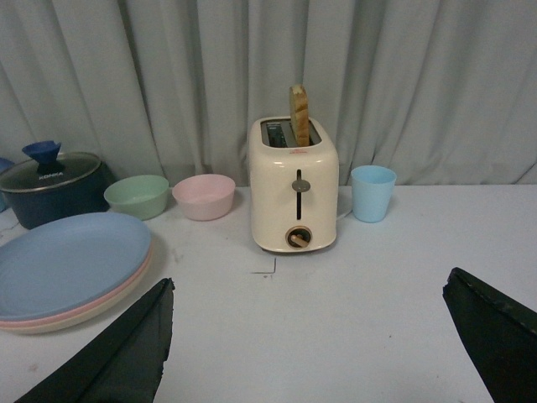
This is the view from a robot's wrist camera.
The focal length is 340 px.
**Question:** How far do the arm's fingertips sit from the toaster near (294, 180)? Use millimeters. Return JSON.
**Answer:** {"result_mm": 352}

